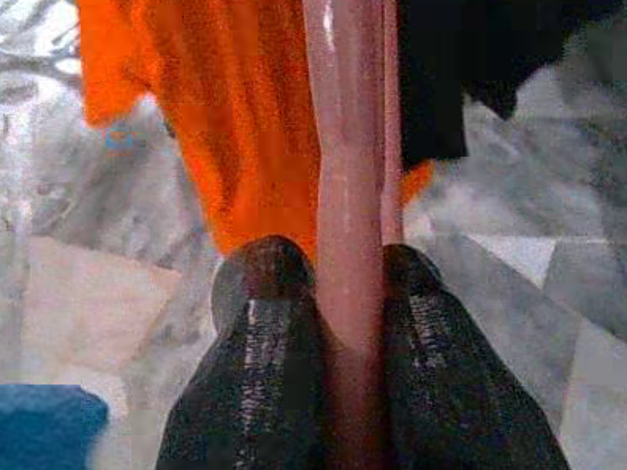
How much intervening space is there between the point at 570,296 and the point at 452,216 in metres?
0.219

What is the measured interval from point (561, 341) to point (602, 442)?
0.140 meters

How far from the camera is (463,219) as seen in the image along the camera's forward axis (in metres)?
1.029

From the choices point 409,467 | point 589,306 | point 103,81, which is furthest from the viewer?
point 589,306

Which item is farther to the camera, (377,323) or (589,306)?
(589,306)

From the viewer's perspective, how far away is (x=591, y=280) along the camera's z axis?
93.0 cm

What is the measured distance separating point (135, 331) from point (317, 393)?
93.2cm

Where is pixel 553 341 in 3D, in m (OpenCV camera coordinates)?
(0.323, 0.144, 0.877)

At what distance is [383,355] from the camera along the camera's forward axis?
0.073m

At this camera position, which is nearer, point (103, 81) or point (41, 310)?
point (103, 81)

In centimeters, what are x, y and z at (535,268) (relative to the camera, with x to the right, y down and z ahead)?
(32.4, 5.0, 95.3)

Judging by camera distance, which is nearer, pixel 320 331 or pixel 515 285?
pixel 320 331

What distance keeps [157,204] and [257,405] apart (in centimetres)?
110.9

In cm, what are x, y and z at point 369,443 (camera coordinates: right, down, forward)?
(0.6, 2.2, 6.7)

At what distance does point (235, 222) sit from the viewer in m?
0.731

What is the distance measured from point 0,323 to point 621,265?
37.19 inches

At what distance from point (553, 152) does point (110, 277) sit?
769 mm

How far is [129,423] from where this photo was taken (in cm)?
85.1

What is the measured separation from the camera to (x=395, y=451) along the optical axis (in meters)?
0.065

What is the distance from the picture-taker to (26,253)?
1.092 m

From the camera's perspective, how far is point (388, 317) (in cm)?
7.6

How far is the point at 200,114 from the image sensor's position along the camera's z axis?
0.615 m

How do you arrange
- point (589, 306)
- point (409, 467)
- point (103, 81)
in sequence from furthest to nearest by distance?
point (589, 306)
point (103, 81)
point (409, 467)
